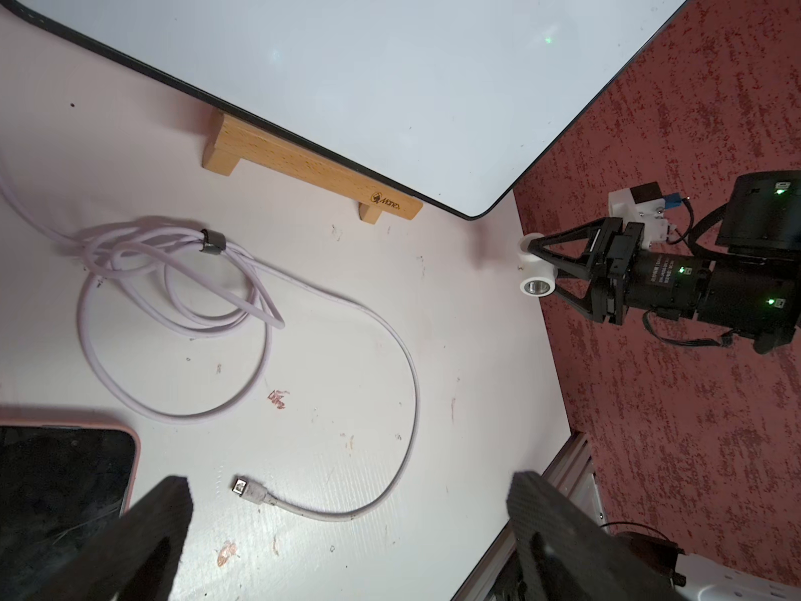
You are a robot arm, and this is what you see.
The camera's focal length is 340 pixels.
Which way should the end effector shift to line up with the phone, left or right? left
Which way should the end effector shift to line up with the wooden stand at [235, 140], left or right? left
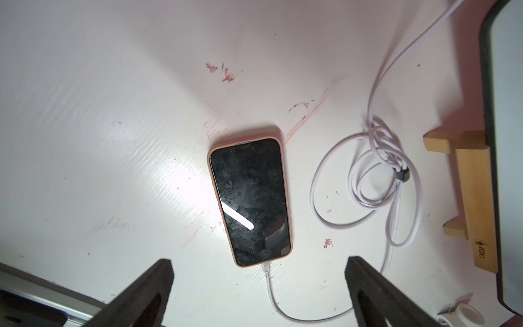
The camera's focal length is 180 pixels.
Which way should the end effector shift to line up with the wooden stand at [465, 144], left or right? right
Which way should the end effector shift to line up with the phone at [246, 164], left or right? left
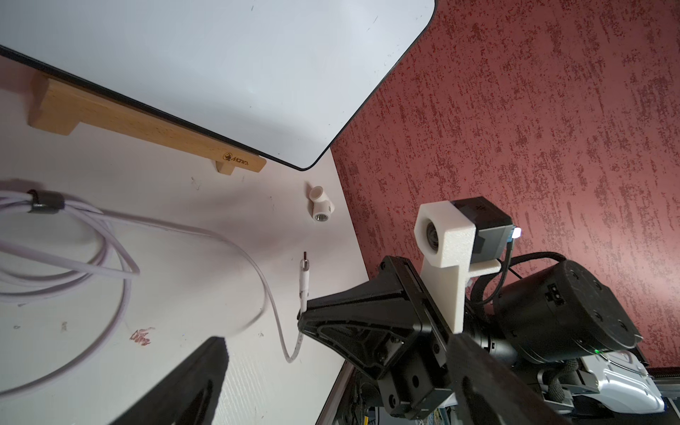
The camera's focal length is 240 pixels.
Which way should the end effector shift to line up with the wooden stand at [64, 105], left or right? left
